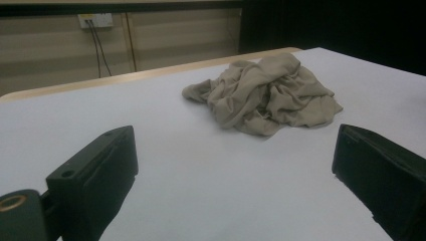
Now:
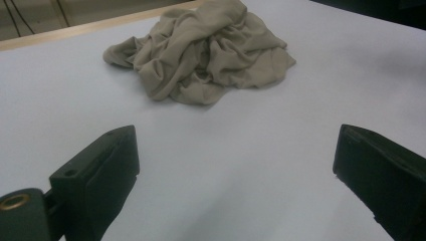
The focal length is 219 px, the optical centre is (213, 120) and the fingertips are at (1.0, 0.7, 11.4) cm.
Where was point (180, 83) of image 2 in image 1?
[244, 116]
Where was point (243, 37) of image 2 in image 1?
[297, 85]
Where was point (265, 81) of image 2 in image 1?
[315, 122]
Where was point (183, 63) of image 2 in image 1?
[249, 101]
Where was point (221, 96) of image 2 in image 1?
[277, 131]
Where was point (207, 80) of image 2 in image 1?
[266, 117]
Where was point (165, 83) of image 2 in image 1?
[234, 115]
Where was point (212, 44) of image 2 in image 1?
[272, 89]
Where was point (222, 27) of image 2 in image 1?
[280, 76]
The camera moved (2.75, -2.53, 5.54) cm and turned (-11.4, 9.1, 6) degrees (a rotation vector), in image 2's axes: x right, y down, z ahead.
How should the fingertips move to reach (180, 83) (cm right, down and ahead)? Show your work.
In image 1: (244, 116)
Lens distortion: small
Corrected for the turn = (244, 116) rotated by (11.4, -9.1, -6) degrees = (206, 70)
Shift in x = 206 − 180 = 26 px
Pixels from centre = 206 − 213 = -7 px
Depth = (focal length × move right − pixels from centre × move ahead) ÷ shift = (219 × 2.75 − (-7) × 5.54) ÷ 26 = (602.25 − (-38.78)) ÷ 26 = 641.03 ÷ 26 = 24.7 cm
Right of the camera = (x − centre x) × depth ÷ focal length = (180 − 213) × 24.7 ÷ 219 = -3.7 cm
Down from the camera = (y − centre y) × depth ÷ focal length = (83 − 120) × 24.7 ÷ 219 = -4.2 cm
From the fingertips = (right, down, depth) − fingertips = (-3.7, -4.2, 24.7) − (1.0, 0.7, 11.4) = (-4.7, -4.9, 13.3) cm
If I closed now, would that point be between the fingertips? no
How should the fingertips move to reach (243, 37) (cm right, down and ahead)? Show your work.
In image 1: (297, 85)
Lens distortion: small
Corrected for the turn = (297, 85) rotated by (11.4, -9.1, -6) degrees = (256, 34)
Shift in x = 256 − 243 = 13 px
Pixels from centre = 256 − 213 = 43 px
Depth = (focal length × move right − pixels from centre × move ahead) ÷ shift = (219 × 2.75 − 43 × 5.54) ÷ 13 = (602.25 − 238.22) ÷ 13 = 364.03 ÷ 13 = 28.0 cm
Right of the camera = (x − centre x) × depth ÷ focal length = (243 − 213) × 28.0 ÷ 219 = 3.8 cm
Down from the camera = (y − centre y) × depth ÷ focal length = (37 − 120) × 28.0 ÷ 219 = -10.6 cm
From the fingertips = (right, down, depth) − fingertips = (3.8, -10.6, 28.0) − (1.0, 0.7, 11.4) = (2.8, -11.3, 16.6) cm
If I closed now, would that point be between the fingertips? no
